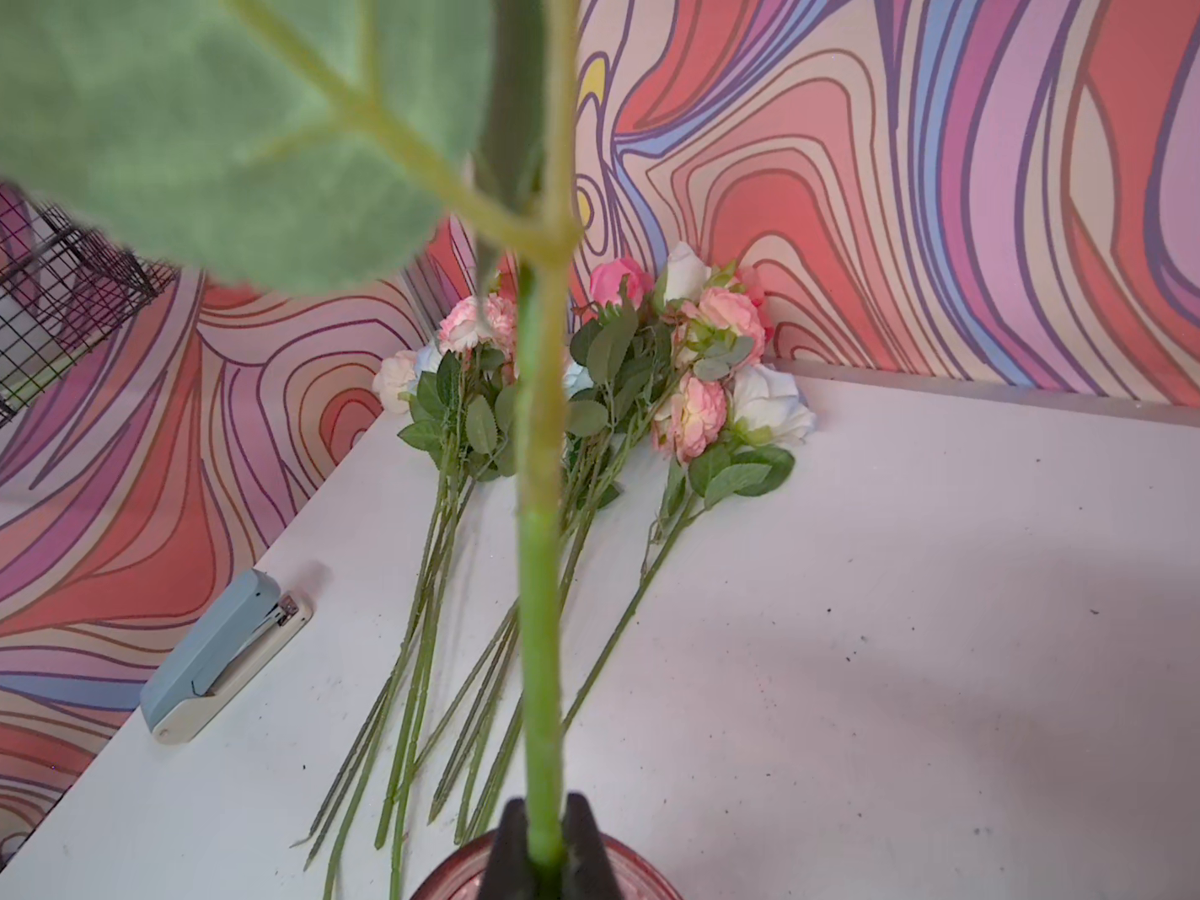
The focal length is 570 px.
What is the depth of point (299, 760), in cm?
45.0
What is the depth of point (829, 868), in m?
0.31
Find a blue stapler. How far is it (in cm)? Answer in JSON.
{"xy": [227, 655], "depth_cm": 49.0}
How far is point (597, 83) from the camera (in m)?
0.49
